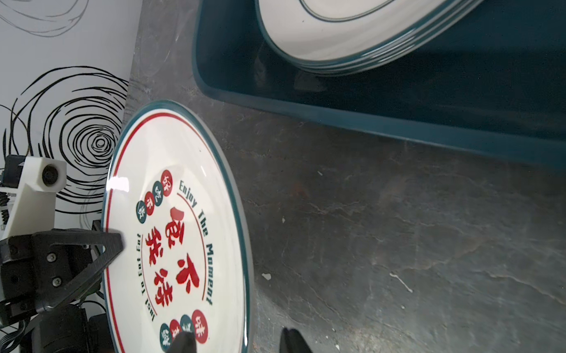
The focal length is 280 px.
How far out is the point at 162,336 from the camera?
0.188 m

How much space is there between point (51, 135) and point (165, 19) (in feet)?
1.124

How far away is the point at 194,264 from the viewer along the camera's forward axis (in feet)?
0.546

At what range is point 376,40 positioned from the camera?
17.3cm

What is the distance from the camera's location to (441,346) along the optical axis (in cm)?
17.7

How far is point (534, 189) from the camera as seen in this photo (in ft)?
0.529

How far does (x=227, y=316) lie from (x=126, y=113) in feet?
1.750

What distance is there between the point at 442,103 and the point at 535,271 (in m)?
0.093

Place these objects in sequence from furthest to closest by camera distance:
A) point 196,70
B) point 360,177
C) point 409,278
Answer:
point 196,70 > point 360,177 > point 409,278

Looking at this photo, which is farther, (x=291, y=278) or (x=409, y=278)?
(x=291, y=278)

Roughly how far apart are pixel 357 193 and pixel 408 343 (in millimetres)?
94

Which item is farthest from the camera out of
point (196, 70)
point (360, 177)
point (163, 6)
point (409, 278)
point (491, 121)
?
point (163, 6)

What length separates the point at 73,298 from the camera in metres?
0.222

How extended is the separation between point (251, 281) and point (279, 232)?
0.144m

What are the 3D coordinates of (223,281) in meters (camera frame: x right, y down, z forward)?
(-0.032, 0.051, 0.140)

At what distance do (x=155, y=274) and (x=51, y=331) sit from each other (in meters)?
0.262

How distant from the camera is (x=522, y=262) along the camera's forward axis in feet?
0.529

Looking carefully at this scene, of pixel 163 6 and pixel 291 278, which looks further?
pixel 163 6

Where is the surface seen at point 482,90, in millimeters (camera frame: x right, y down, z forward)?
(106, -44, 174)

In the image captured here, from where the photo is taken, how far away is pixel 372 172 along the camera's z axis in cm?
21.1

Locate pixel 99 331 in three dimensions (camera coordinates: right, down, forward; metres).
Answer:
(-0.275, 0.219, 0.365)

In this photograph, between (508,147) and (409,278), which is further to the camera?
(409,278)

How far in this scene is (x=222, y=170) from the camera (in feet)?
0.403
